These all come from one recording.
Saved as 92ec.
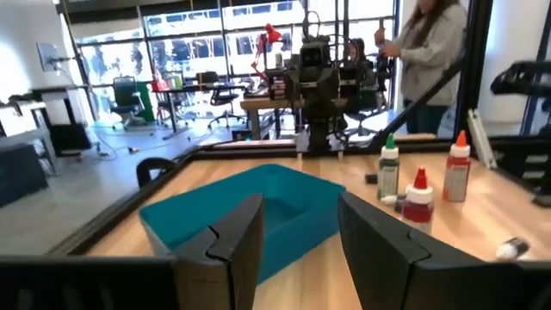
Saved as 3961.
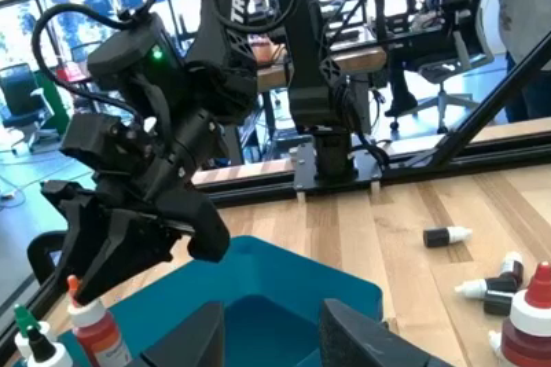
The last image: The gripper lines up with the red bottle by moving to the right.
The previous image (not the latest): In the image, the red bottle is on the right.
